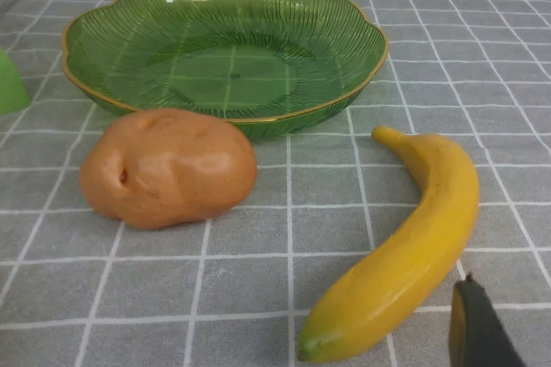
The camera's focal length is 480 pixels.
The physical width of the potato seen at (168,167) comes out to 6 centimeters.
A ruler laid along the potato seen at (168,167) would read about 9 centimeters.
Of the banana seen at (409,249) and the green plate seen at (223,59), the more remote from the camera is the green plate.
